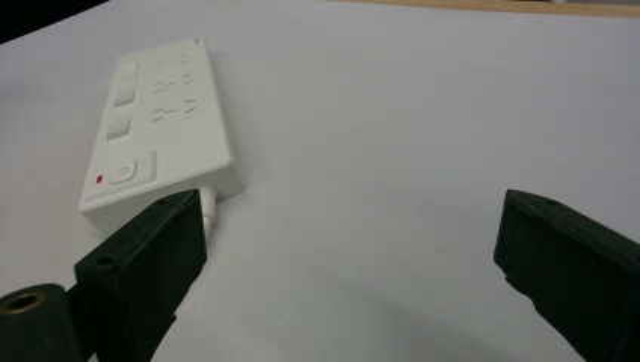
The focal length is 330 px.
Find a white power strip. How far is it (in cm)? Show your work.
Position in the image: (163, 150)
Edge pixels: (93, 152), (222, 117)
Size in the image = √((222 − 93)² + (152 − 117)²) = 134 px
Physical size ≈ 8.4 cm
Distance from the camera = focal length × physical size ÷ size in the image = 330 × 8.4 ÷ 134 = 20.7 cm
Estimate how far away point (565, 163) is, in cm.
18.4
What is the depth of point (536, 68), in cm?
25.7
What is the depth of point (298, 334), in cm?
13.7
